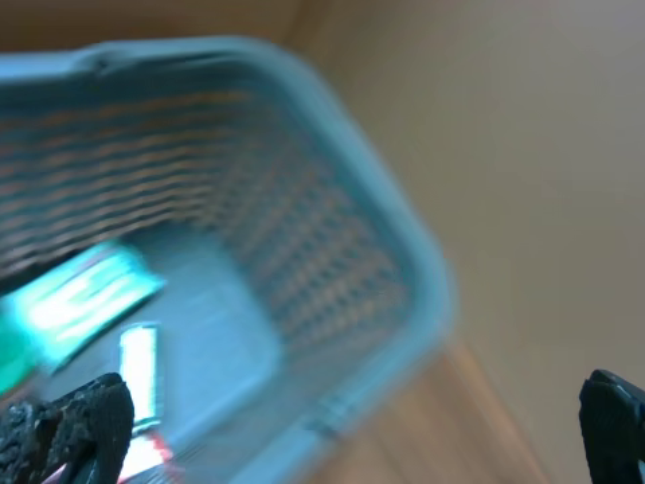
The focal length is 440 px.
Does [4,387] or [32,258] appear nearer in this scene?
[4,387]

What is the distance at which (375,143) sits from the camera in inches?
29.04

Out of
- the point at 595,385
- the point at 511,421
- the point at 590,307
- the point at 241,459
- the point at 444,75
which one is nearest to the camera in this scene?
the point at 595,385

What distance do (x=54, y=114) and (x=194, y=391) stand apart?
0.290 metres

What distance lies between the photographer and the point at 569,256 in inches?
21.23

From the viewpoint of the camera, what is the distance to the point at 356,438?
1.822 ft

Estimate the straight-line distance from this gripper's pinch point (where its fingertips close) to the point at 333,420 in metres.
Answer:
0.178

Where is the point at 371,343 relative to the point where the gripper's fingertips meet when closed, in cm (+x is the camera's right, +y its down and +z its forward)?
(3.5, 5.1, 26.9)

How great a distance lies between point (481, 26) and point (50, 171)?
1.656 feet

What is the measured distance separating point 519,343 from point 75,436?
0.662 metres

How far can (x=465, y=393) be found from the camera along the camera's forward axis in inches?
26.26

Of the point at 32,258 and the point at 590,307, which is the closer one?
the point at 32,258

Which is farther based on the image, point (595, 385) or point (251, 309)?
point (251, 309)

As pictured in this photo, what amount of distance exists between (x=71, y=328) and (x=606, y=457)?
45.0 centimetres

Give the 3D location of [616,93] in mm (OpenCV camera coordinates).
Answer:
(320, -162, 446)

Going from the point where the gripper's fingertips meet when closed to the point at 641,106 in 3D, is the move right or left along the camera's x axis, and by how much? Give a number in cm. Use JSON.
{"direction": "right", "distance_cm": 33.1}

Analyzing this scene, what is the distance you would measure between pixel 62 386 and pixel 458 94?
573 mm

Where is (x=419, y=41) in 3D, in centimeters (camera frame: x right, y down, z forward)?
(14.0, -28.8, 61.4)

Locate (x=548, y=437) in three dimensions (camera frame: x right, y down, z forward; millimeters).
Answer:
(349, 302, 641)

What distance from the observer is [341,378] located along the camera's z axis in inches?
12.06

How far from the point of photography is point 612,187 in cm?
47.6

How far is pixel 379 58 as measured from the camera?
678mm

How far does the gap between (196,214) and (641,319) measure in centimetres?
55.0

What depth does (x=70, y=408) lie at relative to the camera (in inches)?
3.13

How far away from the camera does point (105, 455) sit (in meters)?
0.088

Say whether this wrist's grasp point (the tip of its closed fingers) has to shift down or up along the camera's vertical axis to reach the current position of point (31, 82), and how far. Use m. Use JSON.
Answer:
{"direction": "up", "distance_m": 0.133}

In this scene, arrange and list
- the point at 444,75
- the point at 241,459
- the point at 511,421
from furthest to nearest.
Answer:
1. the point at 511,421
2. the point at 444,75
3. the point at 241,459
